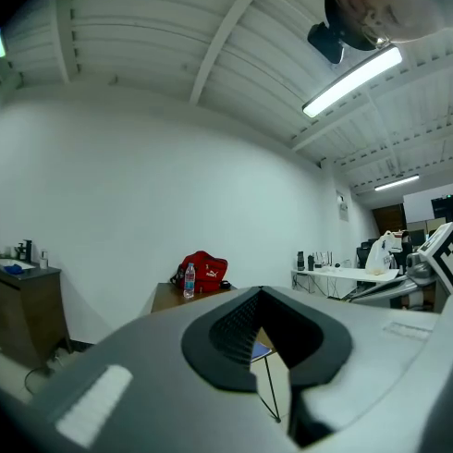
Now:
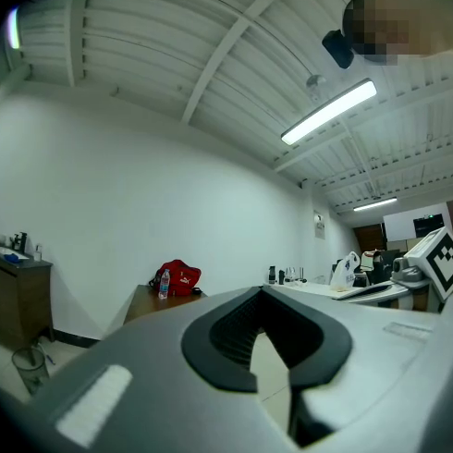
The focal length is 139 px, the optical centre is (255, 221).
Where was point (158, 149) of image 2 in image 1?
[167, 132]
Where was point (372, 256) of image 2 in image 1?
[400, 237]
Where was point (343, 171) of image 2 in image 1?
[364, 147]
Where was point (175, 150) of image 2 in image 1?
[186, 132]
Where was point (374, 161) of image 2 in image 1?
[396, 136]
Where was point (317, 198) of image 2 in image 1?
[338, 178]
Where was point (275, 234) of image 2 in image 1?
[300, 217]
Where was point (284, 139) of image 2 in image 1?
[304, 112]
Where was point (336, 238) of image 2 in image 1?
[358, 221]
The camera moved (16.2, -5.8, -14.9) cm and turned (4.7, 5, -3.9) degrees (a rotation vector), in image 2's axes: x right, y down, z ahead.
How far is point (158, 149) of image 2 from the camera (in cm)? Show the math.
Match in image 1: (167, 132)
Lens distortion: too large to triangulate
Estimated depth ≈ 126.5 cm
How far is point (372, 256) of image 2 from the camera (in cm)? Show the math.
Match in image 1: (400, 237)
Lens distortion: too large to triangulate
Estimated depth ≈ 190.4 cm
